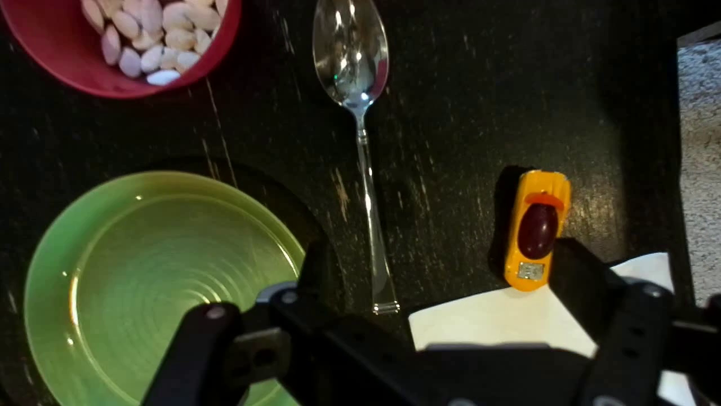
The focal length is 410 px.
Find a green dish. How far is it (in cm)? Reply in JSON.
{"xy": [169, 254], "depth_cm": 26.6}
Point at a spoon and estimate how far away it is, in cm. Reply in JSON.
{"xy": [365, 163], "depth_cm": 25.1}
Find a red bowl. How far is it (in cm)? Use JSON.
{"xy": [62, 62], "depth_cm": 21.9}
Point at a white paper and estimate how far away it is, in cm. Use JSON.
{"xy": [479, 321], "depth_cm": 26.2}
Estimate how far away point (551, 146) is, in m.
0.246
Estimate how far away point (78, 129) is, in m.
0.259
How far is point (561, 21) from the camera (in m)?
0.237
